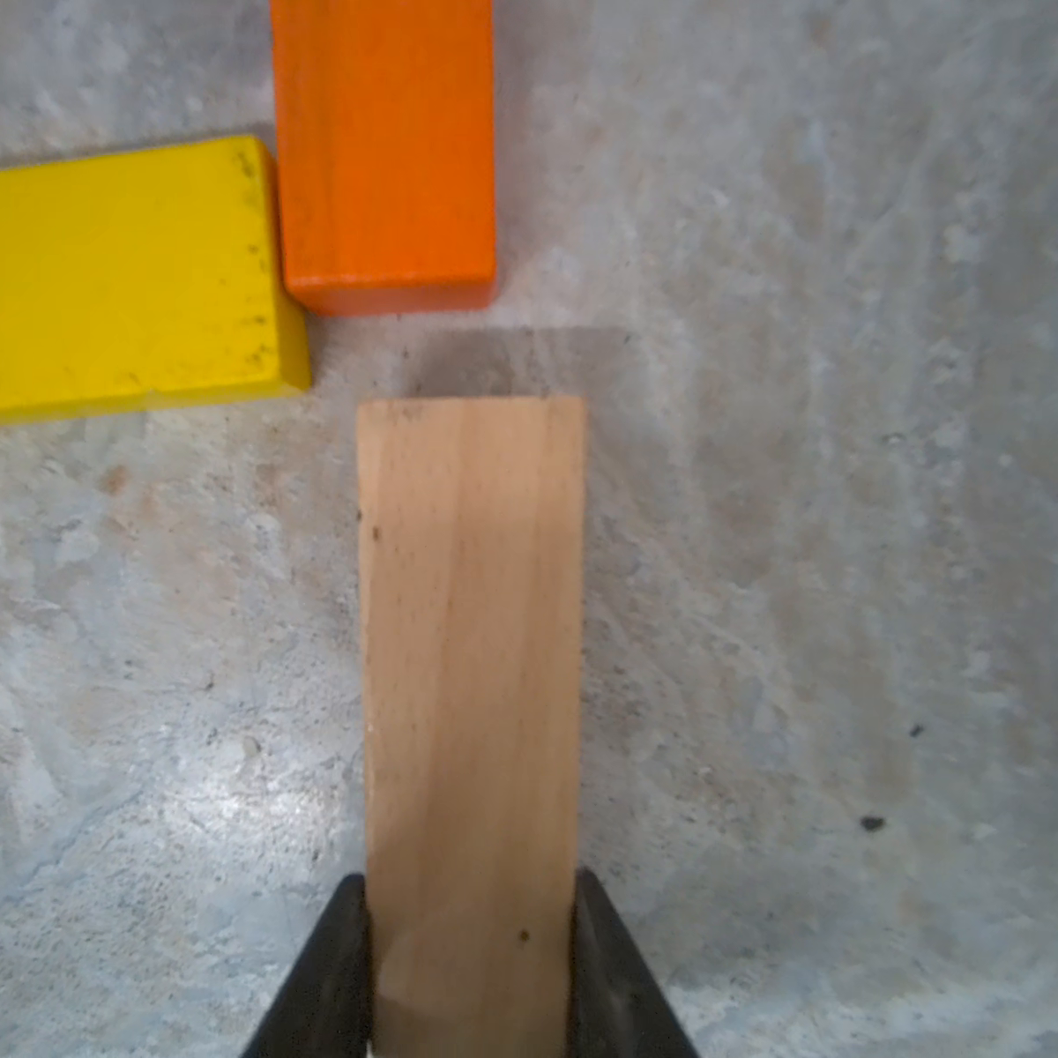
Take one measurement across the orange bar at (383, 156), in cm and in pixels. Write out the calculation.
True size ≈ 2.8 cm
Edges: (278, 158), (493, 154)
Apparent size = √((493 − 278)² + (158 − 154)²) = 215 px
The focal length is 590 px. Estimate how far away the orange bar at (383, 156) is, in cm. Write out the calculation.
Depth = focal length × true size / apparent size = 590 × 2.8 / 215 = 7.7 cm
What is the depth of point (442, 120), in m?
0.077
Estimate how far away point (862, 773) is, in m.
0.099
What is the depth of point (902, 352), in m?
0.091
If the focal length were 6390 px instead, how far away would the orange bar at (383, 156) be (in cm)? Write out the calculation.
Depth = focal length × true size / apparent size = 6390 × 2.8 / 215 = 83.2 cm
